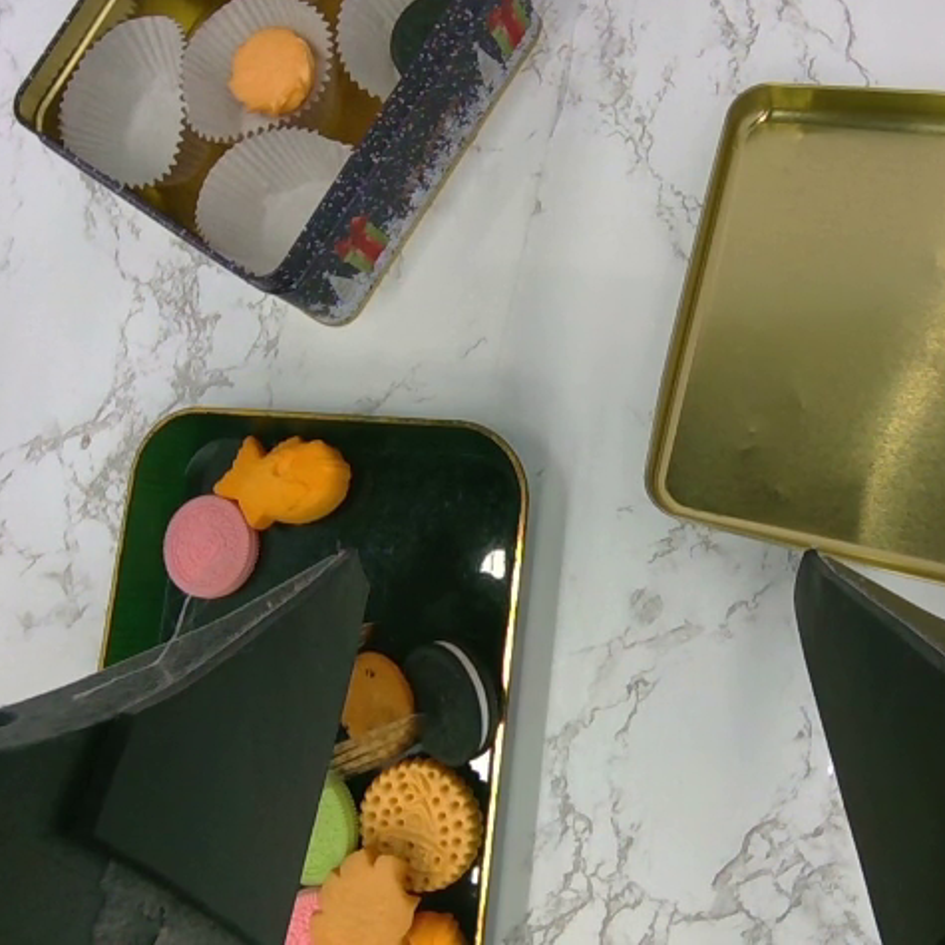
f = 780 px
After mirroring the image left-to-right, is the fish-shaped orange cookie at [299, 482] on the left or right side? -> right
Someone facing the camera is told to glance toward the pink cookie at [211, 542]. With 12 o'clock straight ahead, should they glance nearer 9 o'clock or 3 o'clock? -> 3 o'clock
